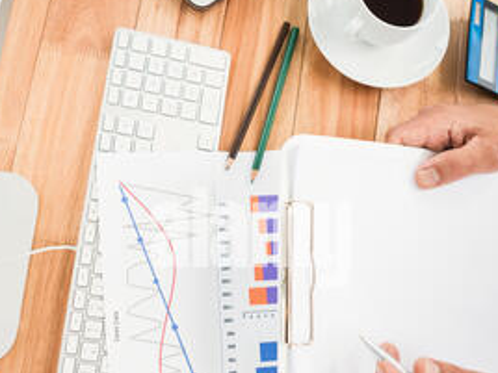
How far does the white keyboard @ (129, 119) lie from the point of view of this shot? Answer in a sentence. Its depth is about 75 cm.
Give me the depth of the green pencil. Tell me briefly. Around 76 cm.
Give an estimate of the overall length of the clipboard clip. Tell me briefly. Estimated 11 cm.
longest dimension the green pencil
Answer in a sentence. I'd guess 15 cm.
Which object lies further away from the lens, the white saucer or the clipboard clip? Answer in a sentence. The white saucer lies farther out.
